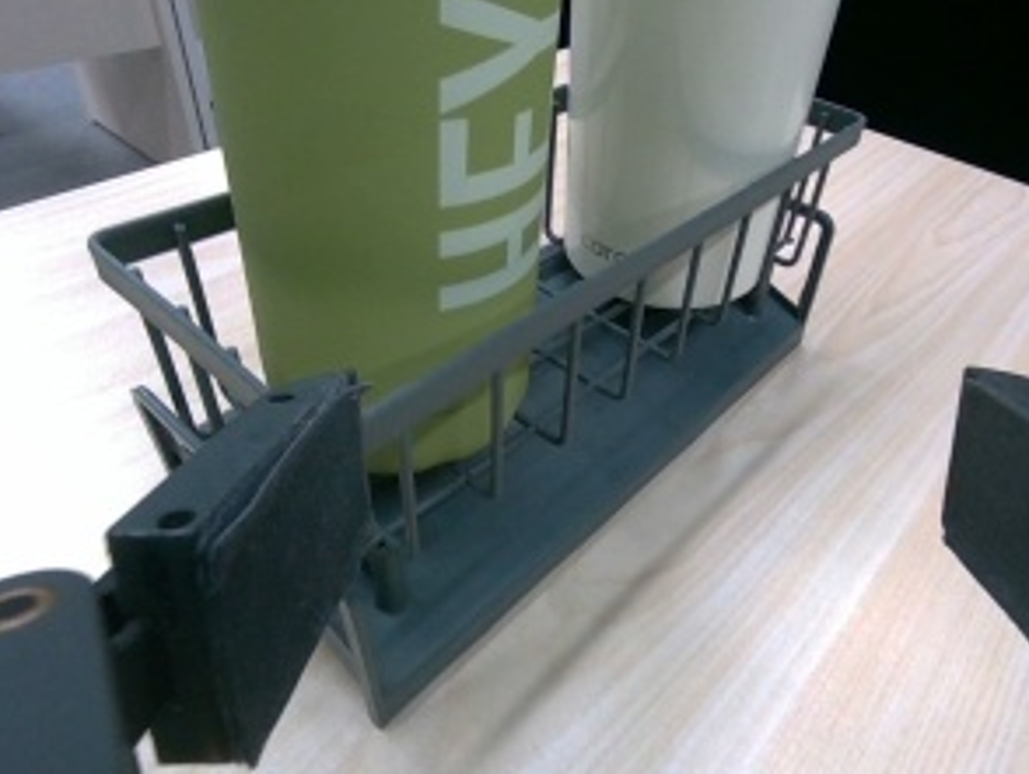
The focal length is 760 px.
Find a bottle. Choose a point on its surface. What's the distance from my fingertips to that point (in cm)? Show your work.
Where the fingertips would meet: at (667, 397), depth ≈ 11.2 cm
Bottle: at (705, 8), depth ≈ 20.2 cm
Ahead = object depth − fingertip depth = 20.2 − 11.2 = 9.0 cm
Right of the fingertips ≈ 1.9 cm
Down from the fingertips ≈ -9.8 cm
Distance = √(ahead² + right² + down²) = √(9.0² + 1.9² + (-9.8)²) = 13.4 cm
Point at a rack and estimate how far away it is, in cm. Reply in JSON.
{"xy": [509, 520], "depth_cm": 22.5}
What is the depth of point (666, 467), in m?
0.27
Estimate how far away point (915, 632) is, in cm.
23.0
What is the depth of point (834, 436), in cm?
29.4
